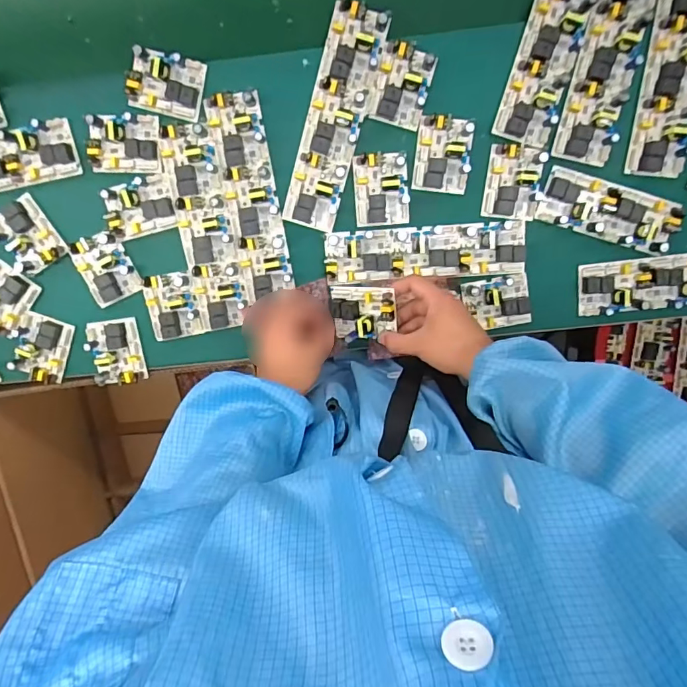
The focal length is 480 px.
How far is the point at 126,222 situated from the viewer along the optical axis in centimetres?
58.2

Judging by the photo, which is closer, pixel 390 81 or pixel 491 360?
pixel 491 360

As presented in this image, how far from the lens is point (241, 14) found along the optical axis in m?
0.553

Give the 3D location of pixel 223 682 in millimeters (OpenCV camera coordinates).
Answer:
(-57, 160, 227)

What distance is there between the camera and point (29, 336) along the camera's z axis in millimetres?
615

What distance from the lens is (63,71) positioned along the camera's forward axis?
1.851 feet

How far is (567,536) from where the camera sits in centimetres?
27.0

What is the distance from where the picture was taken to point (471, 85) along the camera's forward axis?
0.562 metres

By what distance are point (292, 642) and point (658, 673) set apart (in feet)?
0.543

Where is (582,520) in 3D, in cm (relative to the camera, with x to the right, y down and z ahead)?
(13.8, 10.2, 27.8)

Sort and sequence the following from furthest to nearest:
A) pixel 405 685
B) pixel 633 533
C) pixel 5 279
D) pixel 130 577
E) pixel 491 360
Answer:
pixel 5 279 → pixel 491 360 → pixel 130 577 → pixel 633 533 → pixel 405 685

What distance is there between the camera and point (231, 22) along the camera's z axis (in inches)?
21.88

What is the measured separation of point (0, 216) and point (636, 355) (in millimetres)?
1019

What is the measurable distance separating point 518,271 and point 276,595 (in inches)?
18.12

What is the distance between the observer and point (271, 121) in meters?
0.563

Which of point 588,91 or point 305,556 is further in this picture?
point 588,91

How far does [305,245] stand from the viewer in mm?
588

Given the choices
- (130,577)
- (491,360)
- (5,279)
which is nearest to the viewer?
(130,577)

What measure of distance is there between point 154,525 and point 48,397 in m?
0.531

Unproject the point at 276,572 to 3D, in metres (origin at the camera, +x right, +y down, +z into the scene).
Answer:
(-0.040, 0.137, 0.286)

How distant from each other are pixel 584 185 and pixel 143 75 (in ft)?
1.716

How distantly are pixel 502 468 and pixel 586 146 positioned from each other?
1.349ft

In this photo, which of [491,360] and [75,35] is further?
[75,35]
